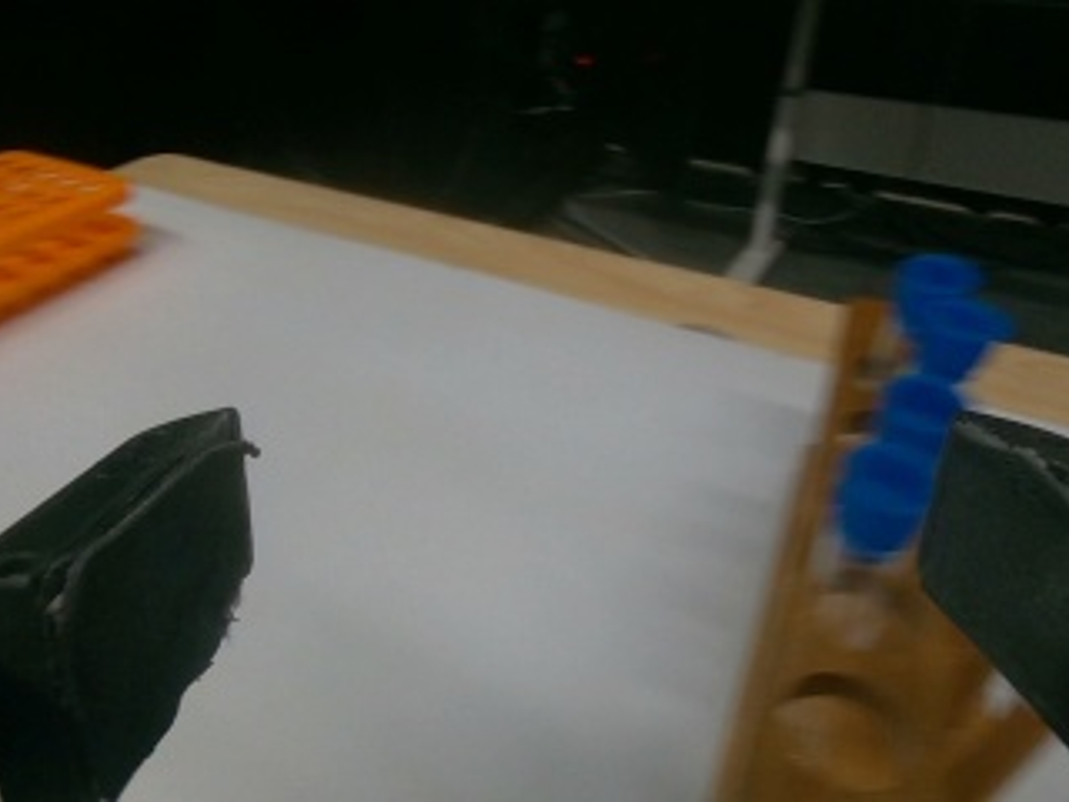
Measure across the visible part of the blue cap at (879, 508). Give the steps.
Physical size ≈ 2.2 cm
Edges: (864, 560), (897, 448)
Size in the image = √((897 - 864)² + (560 - 448)²) = 117 px
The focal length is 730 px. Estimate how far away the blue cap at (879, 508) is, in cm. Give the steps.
Depth = focal length · physical size / size in the image = 730 · 2.2 / 117 = 13.7 cm
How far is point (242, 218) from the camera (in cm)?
51.5
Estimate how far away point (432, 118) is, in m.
1.536
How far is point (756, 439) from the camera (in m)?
0.323
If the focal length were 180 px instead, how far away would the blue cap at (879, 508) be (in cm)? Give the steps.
Depth = focal length · physical size / size in the image = 180 · 2.2 / 117 = 3.4 cm
